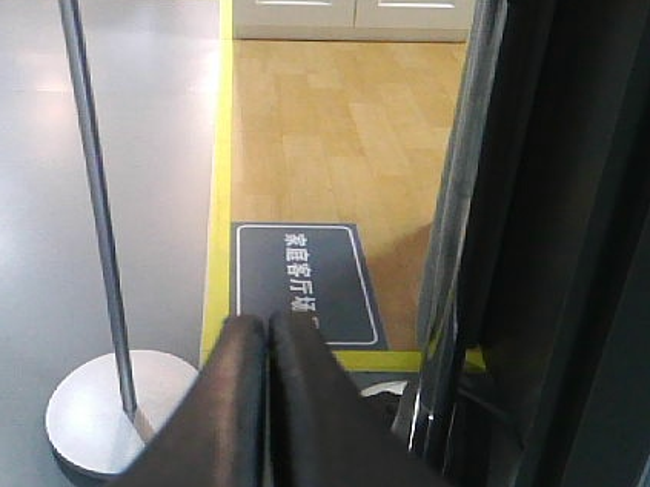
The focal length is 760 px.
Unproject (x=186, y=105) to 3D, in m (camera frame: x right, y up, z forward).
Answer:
(-0.446, 0.446, 2.398)

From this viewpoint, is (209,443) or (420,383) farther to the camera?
(420,383)

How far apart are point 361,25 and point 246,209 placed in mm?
1387

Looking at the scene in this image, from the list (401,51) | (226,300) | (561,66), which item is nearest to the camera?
(561,66)

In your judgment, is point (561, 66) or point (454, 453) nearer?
point (561, 66)

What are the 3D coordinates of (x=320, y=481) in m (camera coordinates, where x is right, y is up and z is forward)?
(-0.001, -0.022, 0.075)

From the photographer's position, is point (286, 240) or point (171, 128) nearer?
point (286, 240)

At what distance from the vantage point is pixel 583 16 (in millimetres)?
1034

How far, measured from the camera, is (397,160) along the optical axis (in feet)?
7.093

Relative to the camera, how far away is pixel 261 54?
282.4 centimetres

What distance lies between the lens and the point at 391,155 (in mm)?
2179

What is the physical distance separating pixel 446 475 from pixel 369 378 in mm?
265

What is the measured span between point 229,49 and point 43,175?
3.567ft

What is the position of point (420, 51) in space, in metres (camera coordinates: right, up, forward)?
(0.365, 0.737, 2.899)

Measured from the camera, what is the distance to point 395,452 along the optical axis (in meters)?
0.081

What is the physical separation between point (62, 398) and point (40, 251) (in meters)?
0.533

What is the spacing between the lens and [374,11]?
9.761 feet

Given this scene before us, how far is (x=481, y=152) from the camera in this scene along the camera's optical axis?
953mm

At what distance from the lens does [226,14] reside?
10.436 ft

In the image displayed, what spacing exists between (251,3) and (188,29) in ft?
0.981

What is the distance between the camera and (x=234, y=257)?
1.724m

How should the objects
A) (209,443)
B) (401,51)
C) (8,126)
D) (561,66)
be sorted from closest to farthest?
(209,443) → (561,66) → (8,126) → (401,51)

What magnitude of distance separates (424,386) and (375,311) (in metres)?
0.400
